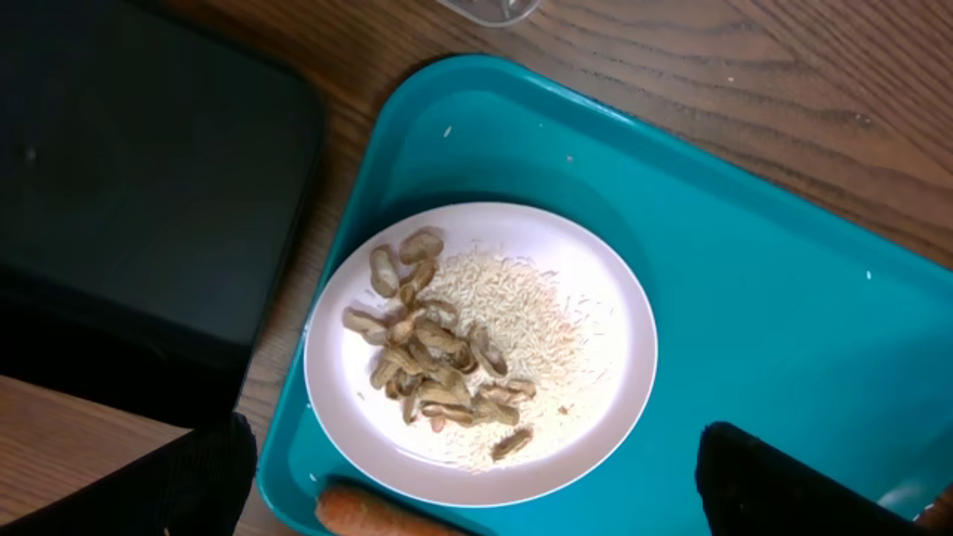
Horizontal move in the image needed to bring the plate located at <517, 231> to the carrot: left.
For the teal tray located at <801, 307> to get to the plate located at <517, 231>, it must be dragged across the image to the left.
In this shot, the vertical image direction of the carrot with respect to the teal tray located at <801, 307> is down.
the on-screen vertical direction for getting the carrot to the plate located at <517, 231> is up
